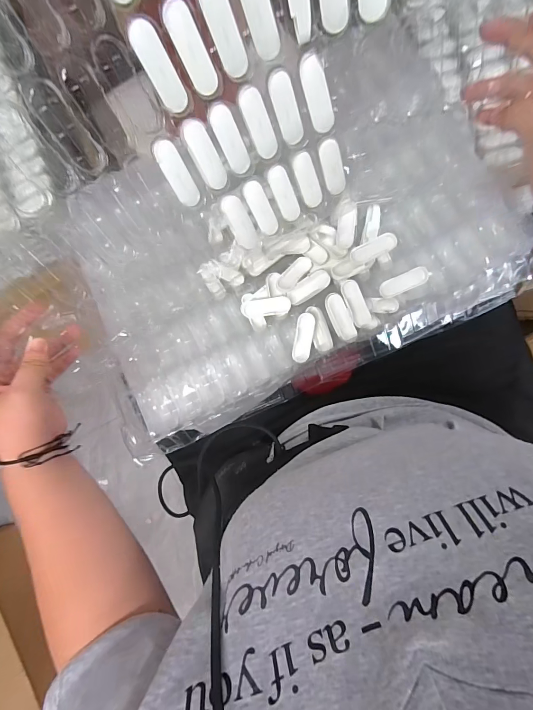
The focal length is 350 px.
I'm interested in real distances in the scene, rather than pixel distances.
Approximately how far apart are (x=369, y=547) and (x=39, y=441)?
299 mm

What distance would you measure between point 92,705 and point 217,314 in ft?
1.38

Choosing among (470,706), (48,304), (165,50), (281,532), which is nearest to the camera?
(470,706)

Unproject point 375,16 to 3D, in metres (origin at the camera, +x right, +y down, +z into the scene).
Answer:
(0.087, -0.271, 0.280)

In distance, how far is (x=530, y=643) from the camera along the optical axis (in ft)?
0.52

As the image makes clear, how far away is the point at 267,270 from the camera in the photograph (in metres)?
0.51

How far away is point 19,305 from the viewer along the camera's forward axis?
330 millimetres

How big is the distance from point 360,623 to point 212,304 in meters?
0.43

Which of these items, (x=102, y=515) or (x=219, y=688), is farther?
(x=102, y=515)

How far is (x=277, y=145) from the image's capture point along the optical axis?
14.40 inches

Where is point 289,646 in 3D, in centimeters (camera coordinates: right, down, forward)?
(1.3, 15.7, 18.8)

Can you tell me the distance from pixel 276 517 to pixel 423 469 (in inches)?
4.37

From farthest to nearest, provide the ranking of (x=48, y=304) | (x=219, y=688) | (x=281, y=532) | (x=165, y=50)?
(x=48, y=304) → (x=165, y=50) → (x=281, y=532) → (x=219, y=688)

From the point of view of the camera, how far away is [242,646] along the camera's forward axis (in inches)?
7.69

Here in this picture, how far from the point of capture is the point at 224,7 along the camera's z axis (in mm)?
281

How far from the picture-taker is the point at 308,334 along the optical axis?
0.47m

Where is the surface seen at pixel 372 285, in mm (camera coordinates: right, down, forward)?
(154, -101, 505)

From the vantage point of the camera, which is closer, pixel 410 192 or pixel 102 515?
pixel 102 515

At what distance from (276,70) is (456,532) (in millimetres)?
399

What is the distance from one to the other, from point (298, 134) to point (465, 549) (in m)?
0.39

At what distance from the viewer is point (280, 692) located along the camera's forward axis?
17.5 cm

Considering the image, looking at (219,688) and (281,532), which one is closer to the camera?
(219,688)

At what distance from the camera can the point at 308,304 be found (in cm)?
48.2
